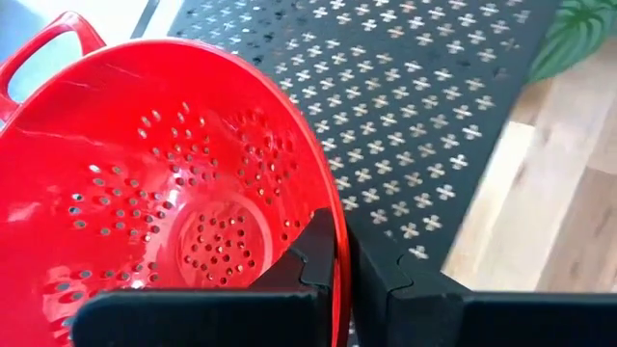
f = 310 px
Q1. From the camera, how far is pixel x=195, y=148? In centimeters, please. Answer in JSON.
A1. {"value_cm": 15.3}

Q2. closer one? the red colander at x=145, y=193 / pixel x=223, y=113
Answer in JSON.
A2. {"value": "pixel x=223, y=113"}

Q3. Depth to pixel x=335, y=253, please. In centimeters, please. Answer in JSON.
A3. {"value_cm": 8.2}

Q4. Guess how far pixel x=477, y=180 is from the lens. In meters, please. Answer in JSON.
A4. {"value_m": 0.143}

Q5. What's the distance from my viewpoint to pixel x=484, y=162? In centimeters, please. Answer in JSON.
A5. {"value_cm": 14.3}

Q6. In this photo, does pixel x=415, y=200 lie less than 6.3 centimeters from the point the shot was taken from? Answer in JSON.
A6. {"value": false}

